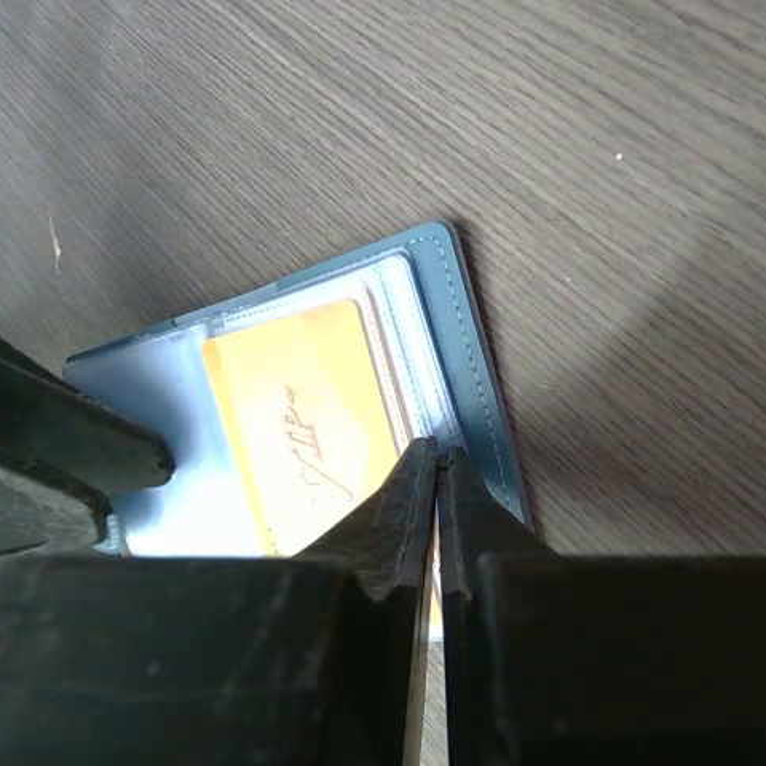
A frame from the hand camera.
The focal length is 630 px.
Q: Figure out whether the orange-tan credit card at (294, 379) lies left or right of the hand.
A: Left
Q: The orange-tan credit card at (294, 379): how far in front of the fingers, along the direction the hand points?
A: 0.9 in
